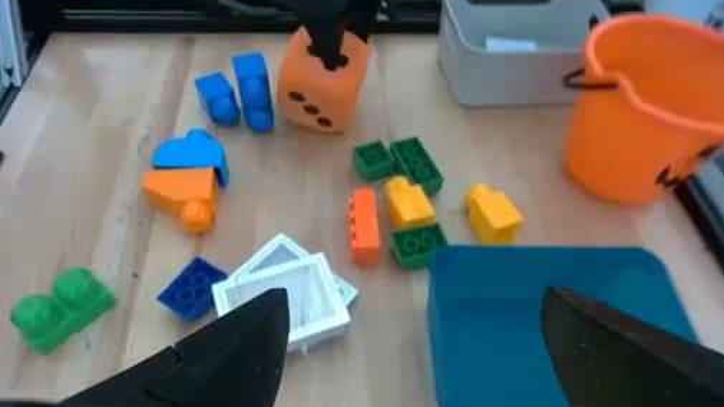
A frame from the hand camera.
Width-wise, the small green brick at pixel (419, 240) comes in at 1.8 in.
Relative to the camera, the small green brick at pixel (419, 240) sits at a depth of 16.5 in.
